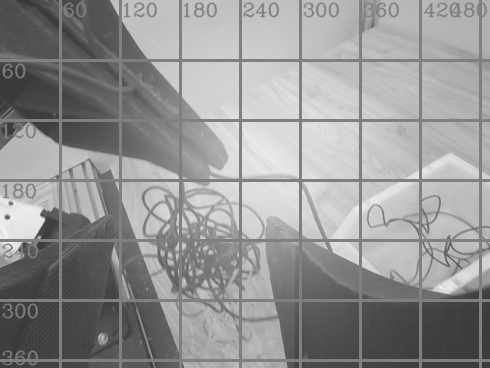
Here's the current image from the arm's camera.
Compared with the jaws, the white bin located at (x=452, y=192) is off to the right.
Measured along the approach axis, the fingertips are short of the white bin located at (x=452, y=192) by 169 mm.
